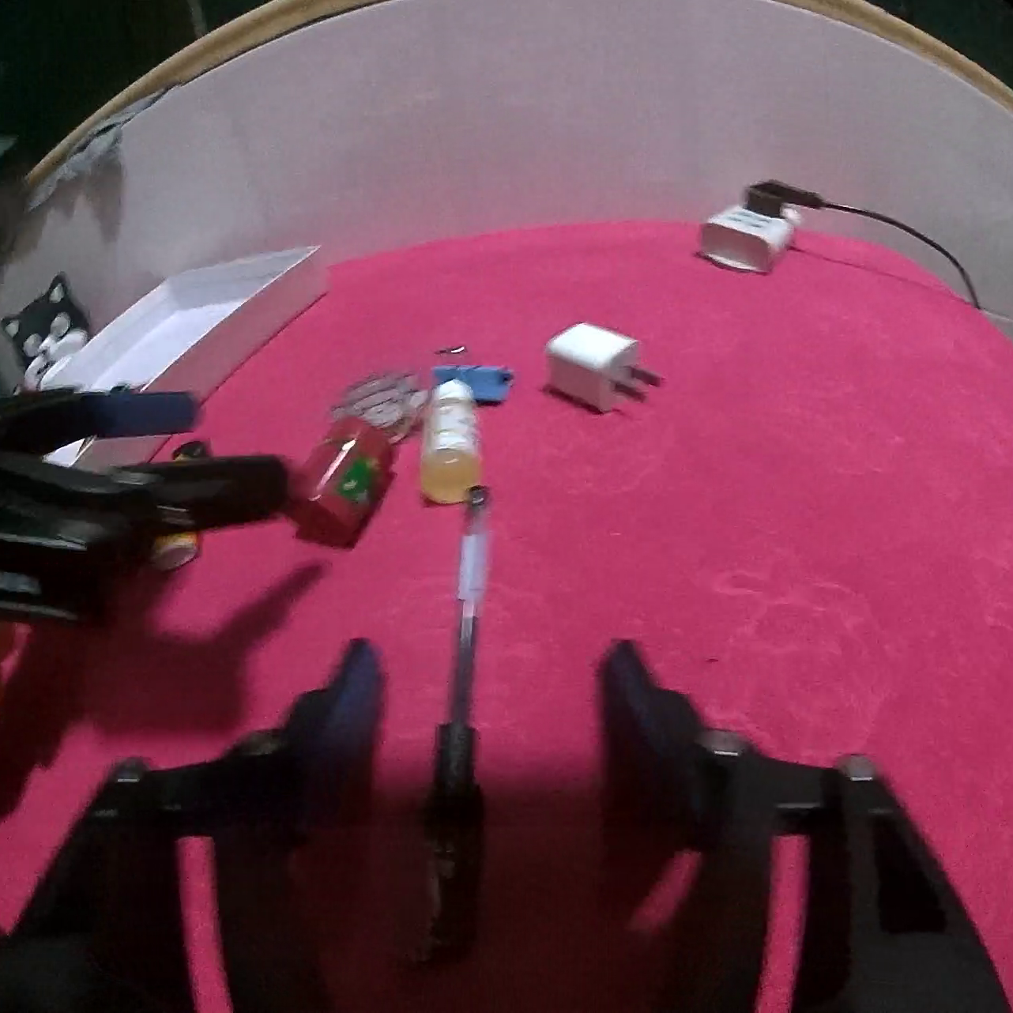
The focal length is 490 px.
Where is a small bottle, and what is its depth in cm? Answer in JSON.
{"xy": [450, 437], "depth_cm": 17.1}
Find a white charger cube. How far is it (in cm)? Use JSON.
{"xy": [586, 358], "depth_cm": 18.3}
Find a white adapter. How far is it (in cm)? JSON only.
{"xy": [744, 240], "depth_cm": 26.0}
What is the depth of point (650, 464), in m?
0.174
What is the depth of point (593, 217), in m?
0.365
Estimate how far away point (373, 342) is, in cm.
27.3
